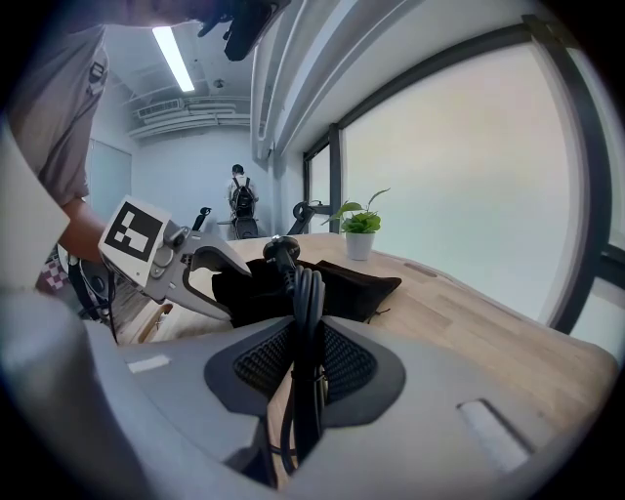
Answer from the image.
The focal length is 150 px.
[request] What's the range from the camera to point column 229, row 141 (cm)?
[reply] Looks like 244.3 cm.
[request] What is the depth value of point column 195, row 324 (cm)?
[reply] Looks like 20.1 cm.
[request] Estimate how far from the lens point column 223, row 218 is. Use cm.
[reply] 274.5 cm.
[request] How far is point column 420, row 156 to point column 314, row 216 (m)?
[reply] approx 1.524 m
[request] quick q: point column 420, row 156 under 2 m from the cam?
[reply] yes
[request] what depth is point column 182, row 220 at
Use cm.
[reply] Somewhere near 245.8 cm.
